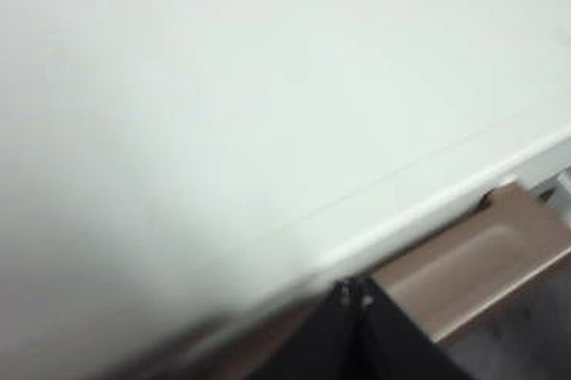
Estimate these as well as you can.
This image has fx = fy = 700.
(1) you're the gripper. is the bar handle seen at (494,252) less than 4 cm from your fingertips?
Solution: no
